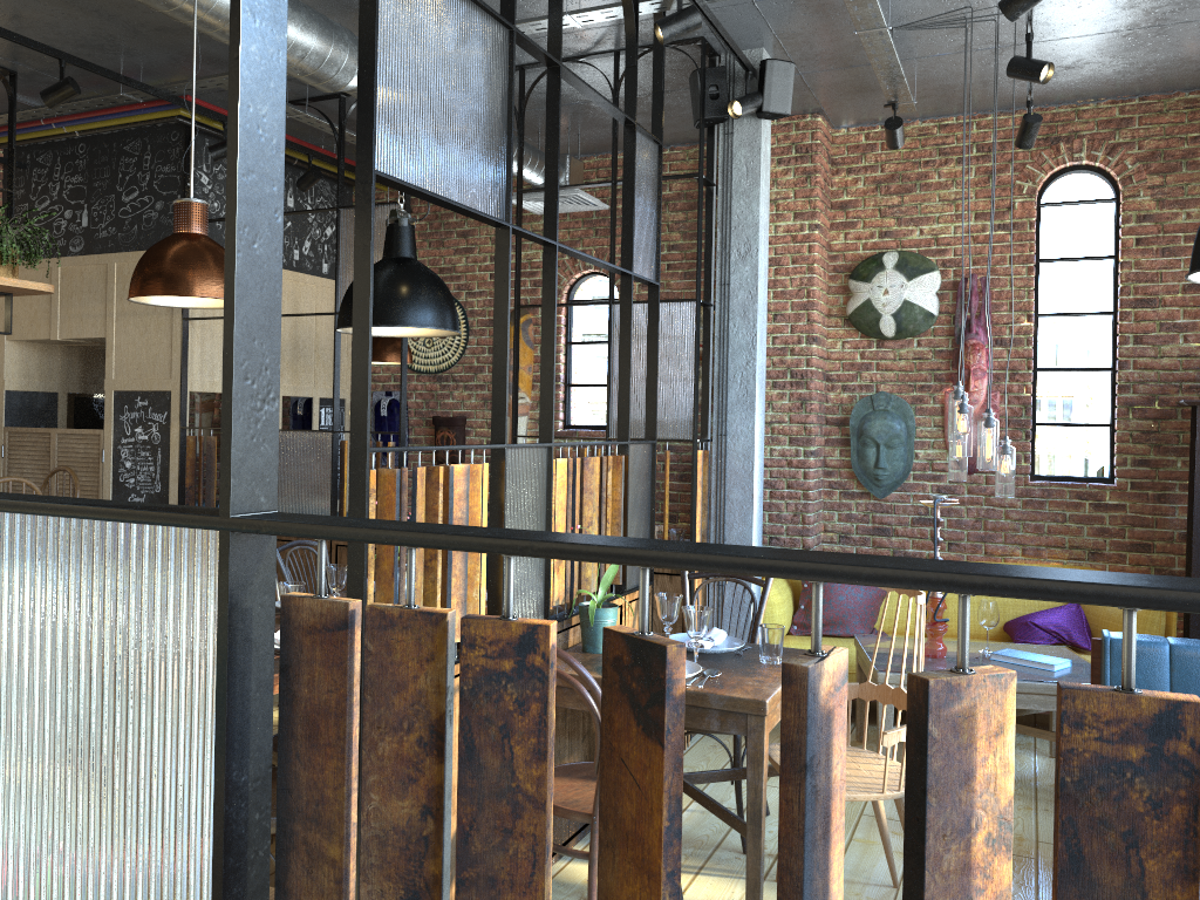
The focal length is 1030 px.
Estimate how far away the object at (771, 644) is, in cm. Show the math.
Edge pixels: (771, 623), (770, 664)
Actual span ≈ 13.5 cm
Span in the image = sqrt((771 - 770)^2 + (664 - 623)^2) = 41 px
Depth = focal length * actual span / span in the image = 1030 * 13.5 / 41 = 339.1 cm
